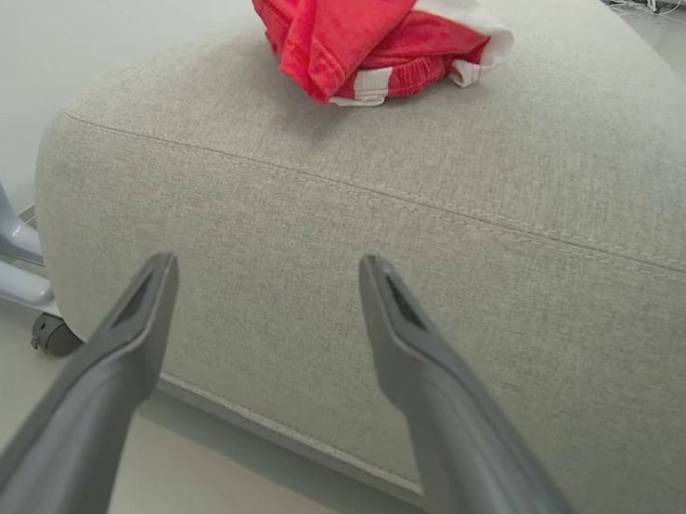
Need depth of pixel (402, 21) from the camera. Roughly is fine. Answer in a sentence. From the lens, pixel (402, 21) is about 11 inches away.
Need depth of pixel (142, 431) from the camera. Roughly is fine. Answer in a sentence. From the lens, pixel (142, 431) is about 18 inches away.
Need depth of pixel (556, 426) from the camera. Roughly is fine. Answer in a sentence. From the lens, pixel (556, 426) is about 11 inches away.
Need depth of pixel (357, 211) from the camera. Roughly is fine. Answer in a sentence. From the lens, pixel (357, 211) is about 11 inches away.
Need depth of pixel (34, 345) from the camera. Roughly is fine. Answer in a sentence. From the lens, pixel (34, 345) is about 19 inches away.
Need depth of pixel (276, 144) from the camera. Roughly is fine. Answer in a sentence. From the lens, pixel (276, 144) is about 11 inches away.
What's the spatial distance between pixel (23, 343) and pixel (142, 431)? Roughly is fine. Answer in a sentence. A straight line from pixel (23, 343) to pixel (142, 431) would be 8 inches long.
